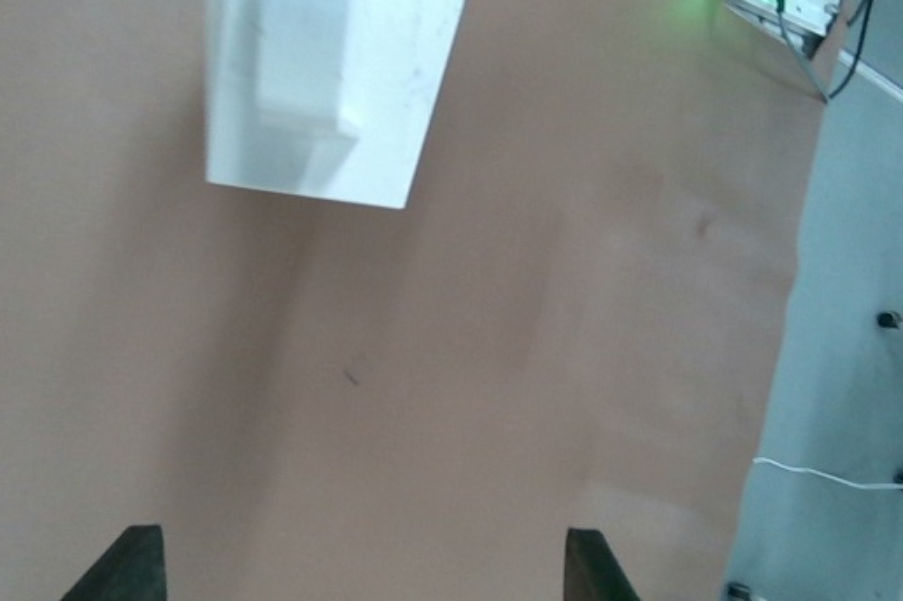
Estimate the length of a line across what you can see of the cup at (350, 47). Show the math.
Actual size ~ 9.5 cm
Edges: (206, 47), (451, 47)
Size in pixels = 451 - 206 = 245 px
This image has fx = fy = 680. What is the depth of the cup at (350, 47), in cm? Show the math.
Distance from the camera = focal length * actual size / size in pixels = 680 * 9.5 / 245 = 26.4 cm
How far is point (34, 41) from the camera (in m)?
0.523
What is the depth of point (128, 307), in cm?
54.3
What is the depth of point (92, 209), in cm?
53.4
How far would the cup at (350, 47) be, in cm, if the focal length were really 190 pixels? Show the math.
Distance from the camera = focal length * actual size / size in pixels = 190 * 9.5 / 245 = 7.4 cm
